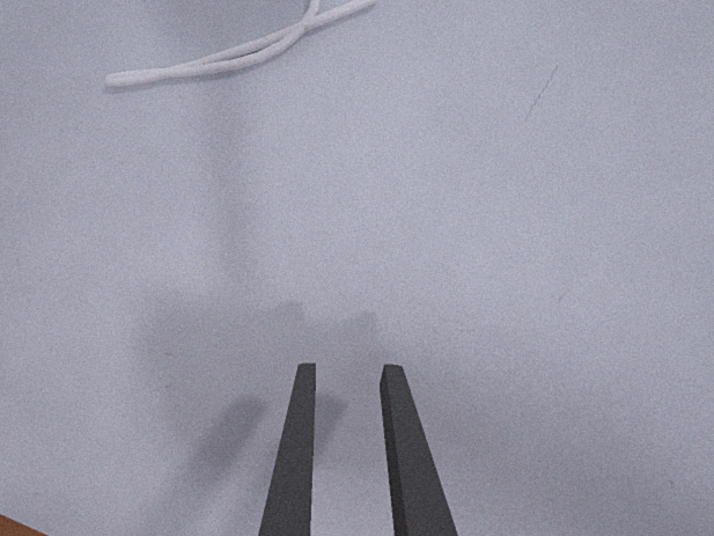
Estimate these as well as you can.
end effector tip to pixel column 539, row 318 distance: 7.9 cm
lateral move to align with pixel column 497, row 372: 6.2 cm to the right
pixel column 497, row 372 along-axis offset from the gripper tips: 0.8 cm
